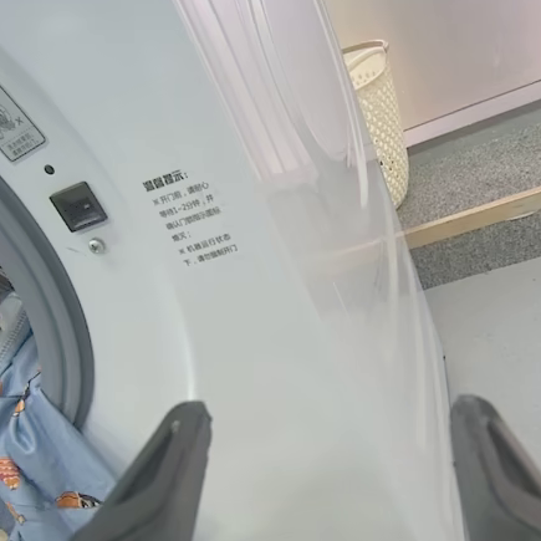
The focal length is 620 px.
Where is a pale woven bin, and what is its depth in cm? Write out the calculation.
Location: (368, 54)
Edges: (363, 42), (397, 205)
Size in pixels = √((397 - 363)² + (205 - 42)²) = 167 px
Real size ≈ 25.8 cm
Depth = focal length × real size / size in pixels = 620 × 25.8 / 167 = 95.8 cm
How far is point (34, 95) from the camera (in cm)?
28.8
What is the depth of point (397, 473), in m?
0.409
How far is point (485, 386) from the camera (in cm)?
81.9
